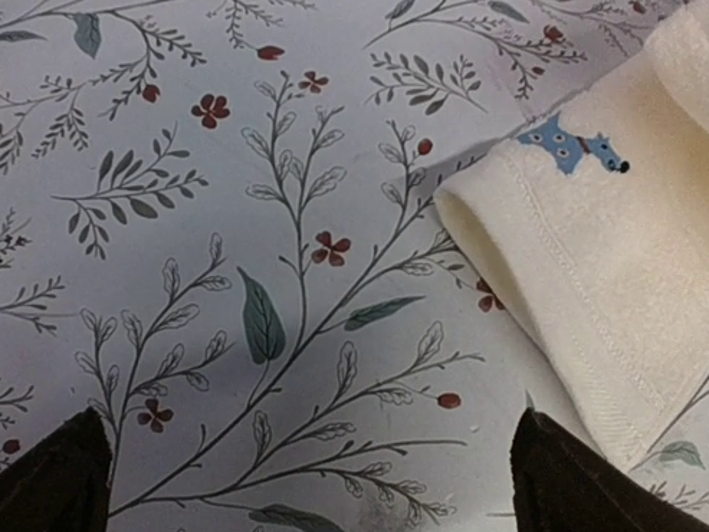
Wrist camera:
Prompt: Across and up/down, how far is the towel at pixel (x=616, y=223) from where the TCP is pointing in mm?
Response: 119 mm right, then 7 mm up

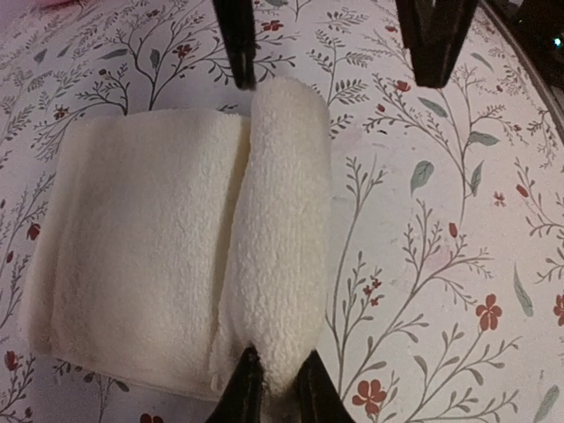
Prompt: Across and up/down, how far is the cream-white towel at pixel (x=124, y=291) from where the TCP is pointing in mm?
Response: 69 mm left, then 3 mm up

